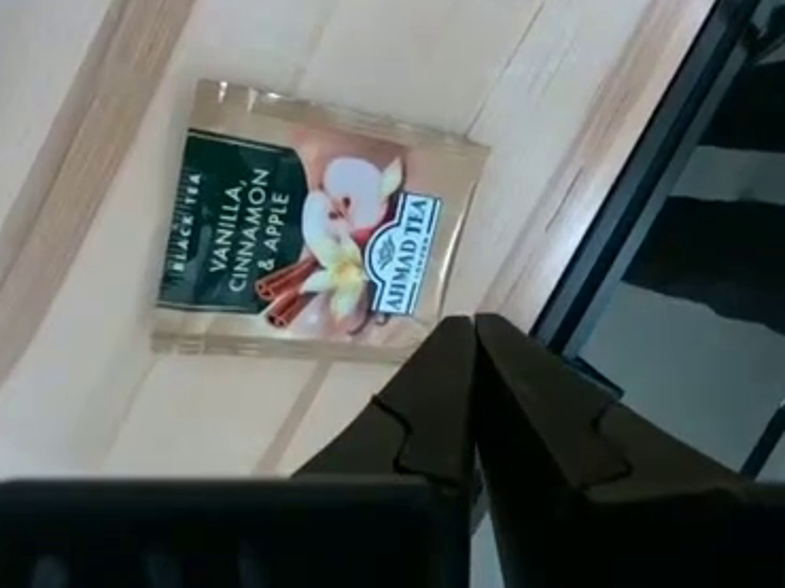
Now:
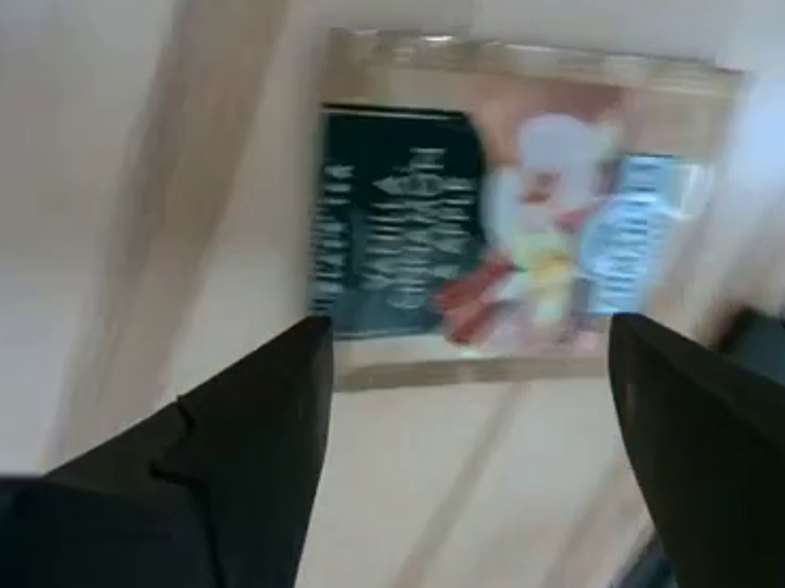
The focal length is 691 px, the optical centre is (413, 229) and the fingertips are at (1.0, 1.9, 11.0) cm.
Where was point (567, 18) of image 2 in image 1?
[366, 94]
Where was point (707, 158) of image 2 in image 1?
[462, 203]
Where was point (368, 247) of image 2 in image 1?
[213, 238]
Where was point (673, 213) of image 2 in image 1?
[436, 239]
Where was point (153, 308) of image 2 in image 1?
[36, 268]
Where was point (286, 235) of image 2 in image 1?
[150, 224]
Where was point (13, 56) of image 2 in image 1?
out of view
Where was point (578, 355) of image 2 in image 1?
[367, 343]
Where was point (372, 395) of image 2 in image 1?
[207, 360]
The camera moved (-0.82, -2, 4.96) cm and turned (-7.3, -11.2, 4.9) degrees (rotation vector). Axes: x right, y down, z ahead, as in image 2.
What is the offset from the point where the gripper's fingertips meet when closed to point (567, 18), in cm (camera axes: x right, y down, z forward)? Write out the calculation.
Match in image 1: (366, 94)
Lens distortion: small
With the camera's turn undone = (366, 94) rotated by (7.3, 11.2, -4.9) degrees = (487, -2)
Parallax in x = 487 - 567 = -80 px
Pixels from centre = 487 - 413 = 74 px
Depth = (focal length * move right - pixels from centre * move ahead) / parallax = (691 * (-0.82) - 74 * 4.96) / (-80) = (-566.62 - 367.04) / (-80) = -933.66 / (-80) = 11.7 cm
Right of the camera = (x - centre x) * depth / focal length = (567 - 413) * 11.7 / 691 = 2.6 cm
Down from the camera = (y - centre y) * depth / focal length = (18 - 229) * 11.7 / 691 = -3.6 cm
From the fingertips = (right, down, depth) - fingertips = (2.6, -3.6, 11.7) - (1.0, 1.9, 11.0) = (1.6, -5.5, 0.7) cm
Between the fingers? no
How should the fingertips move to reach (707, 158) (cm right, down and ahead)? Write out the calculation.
Match in image 1: (462, 203)
Lens distortion: small
With the camera's turn undone = (462, 203) rotated by (7.3, 11.2, -4.9) degrees = (597, 101)
Parallax in x = 597 - 707 = -110 px
Pixels from centre = 597 - 413 = 184 px
Depth = (focal length * move right - pixels from centre * move ahead) / parallax = (691 * (-0.82) - 184 * 4.96) / (-110) = (-566.62 - 912.64) / (-110) = -1479.26 / (-110) = 13.4 cm
Right of the camera = (x - centre x) * depth / focal length = (707 - 413) * 13.4 / 691 = 5.7 cm
Down from the camera = (y - centre y) * depth / focal length = (158 - 229) * 13.4 / 691 = -1.4 cm
From the fingertips = (right, down, depth) - fingertips = (5.7, -1.4, 13.4) - (1.0, 1.9, 11.0) = (4.7, -3.3, 2.4) cm
Between the fingers? no
